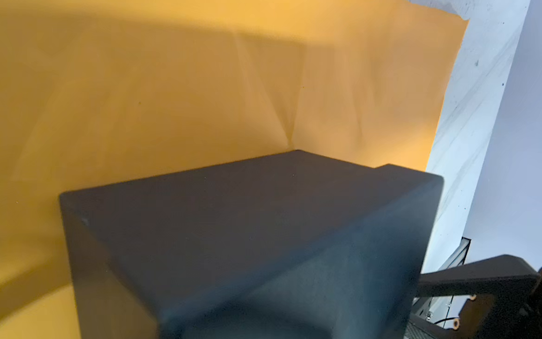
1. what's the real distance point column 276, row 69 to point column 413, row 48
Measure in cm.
My estimate is 15.3 centimetres.
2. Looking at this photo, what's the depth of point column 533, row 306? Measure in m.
The camera is 0.165 metres from point column 533, row 306.
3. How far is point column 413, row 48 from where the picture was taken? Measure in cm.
That's 26.4 centimetres.
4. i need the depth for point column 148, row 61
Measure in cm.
Maybe 11.1 centimetres.
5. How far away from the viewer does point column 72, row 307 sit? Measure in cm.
10.5 centimetres or so.
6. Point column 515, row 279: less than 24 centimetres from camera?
yep
